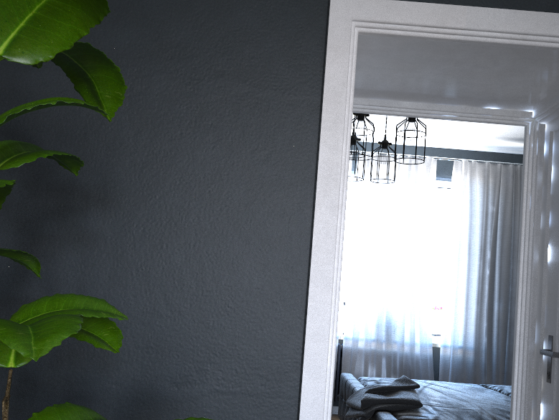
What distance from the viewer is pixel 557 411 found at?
275 cm

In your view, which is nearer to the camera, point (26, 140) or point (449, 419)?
point (26, 140)

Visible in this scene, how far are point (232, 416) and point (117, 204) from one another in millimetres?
789

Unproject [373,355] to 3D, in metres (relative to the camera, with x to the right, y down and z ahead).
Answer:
(0.97, 1.50, 6.55)

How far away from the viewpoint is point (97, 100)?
4.23 ft

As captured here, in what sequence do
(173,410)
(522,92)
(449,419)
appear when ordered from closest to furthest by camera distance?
(173,410) < (522,92) < (449,419)

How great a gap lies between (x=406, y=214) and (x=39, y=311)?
590cm

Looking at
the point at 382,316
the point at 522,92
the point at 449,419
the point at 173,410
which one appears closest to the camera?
the point at 173,410

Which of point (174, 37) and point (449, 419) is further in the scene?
point (449, 419)

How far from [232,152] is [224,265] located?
0.38 meters

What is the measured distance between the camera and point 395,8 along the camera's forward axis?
85.2 inches

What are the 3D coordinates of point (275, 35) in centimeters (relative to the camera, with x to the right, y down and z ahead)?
(-1, -59, 218)

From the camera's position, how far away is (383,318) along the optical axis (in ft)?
21.5

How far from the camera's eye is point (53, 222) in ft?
6.85

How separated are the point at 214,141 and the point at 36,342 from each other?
4.55ft

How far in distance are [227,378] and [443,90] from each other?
1656mm

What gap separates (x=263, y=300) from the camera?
2.08 m

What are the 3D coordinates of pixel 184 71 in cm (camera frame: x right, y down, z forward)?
(-32, -47, 216)

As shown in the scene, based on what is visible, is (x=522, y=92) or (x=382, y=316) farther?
(x=382, y=316)

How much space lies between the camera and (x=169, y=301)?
2.07 metres

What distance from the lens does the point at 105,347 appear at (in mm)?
1242

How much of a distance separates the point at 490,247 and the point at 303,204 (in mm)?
5084

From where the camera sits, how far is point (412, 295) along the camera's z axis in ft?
21.5
